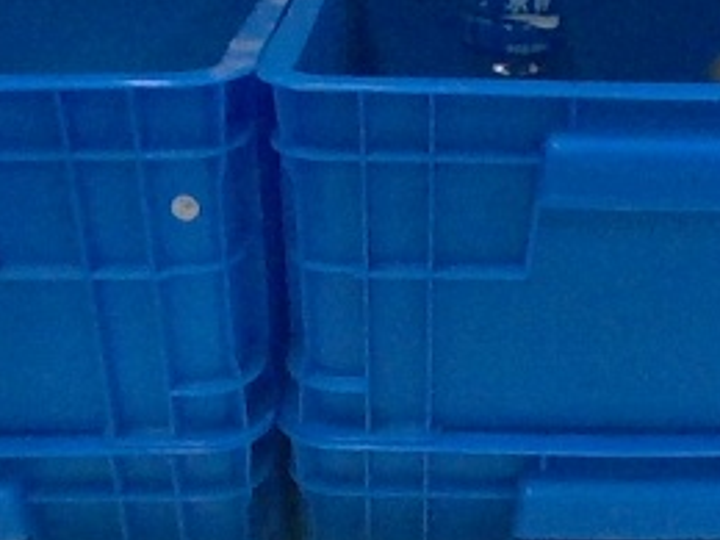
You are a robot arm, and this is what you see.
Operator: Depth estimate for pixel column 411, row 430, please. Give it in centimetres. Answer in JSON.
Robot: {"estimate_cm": 48.7}
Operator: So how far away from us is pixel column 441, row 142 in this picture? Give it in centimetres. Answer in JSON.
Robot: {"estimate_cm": 43.0}
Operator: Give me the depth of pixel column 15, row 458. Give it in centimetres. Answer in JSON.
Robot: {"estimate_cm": 49.1}
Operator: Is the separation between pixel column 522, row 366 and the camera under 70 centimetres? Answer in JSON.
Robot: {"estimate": true}
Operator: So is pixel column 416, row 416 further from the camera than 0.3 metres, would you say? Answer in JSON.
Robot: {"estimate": true}
